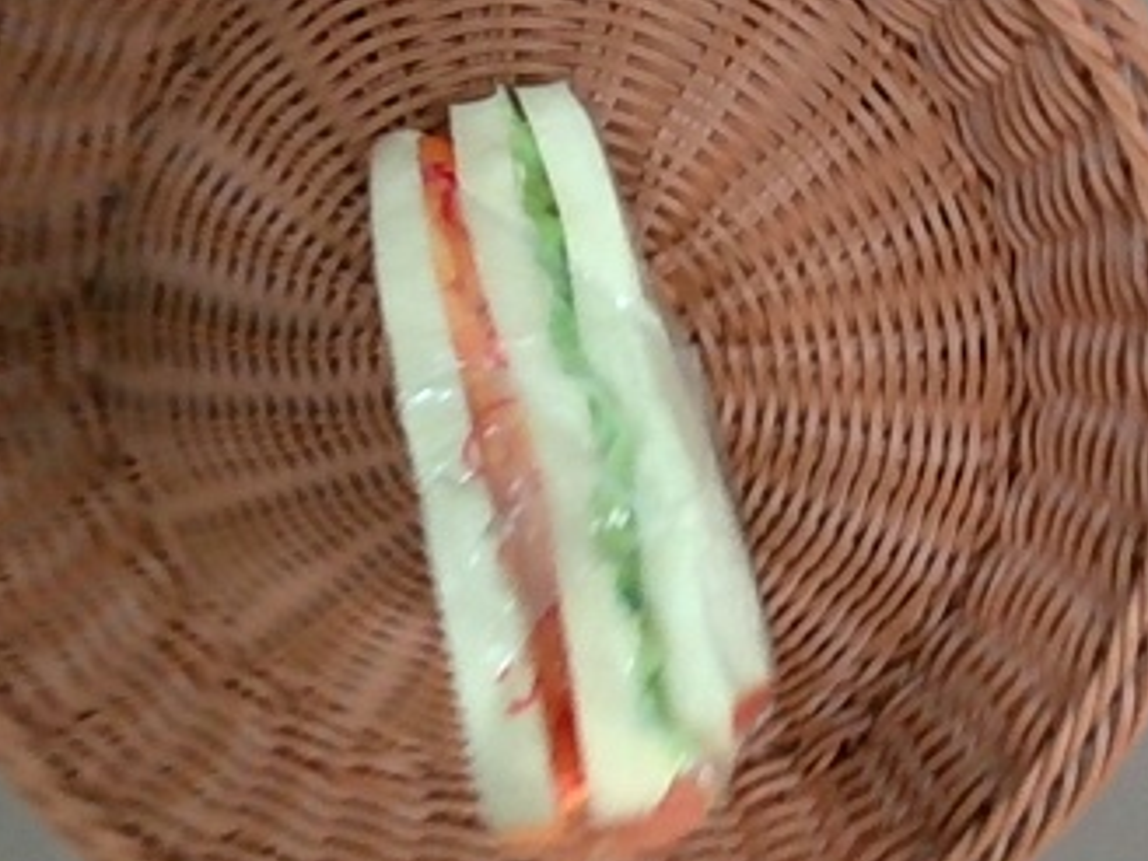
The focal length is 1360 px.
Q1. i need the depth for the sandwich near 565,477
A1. 23.7 cm

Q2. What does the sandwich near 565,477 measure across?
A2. 5.3 cm

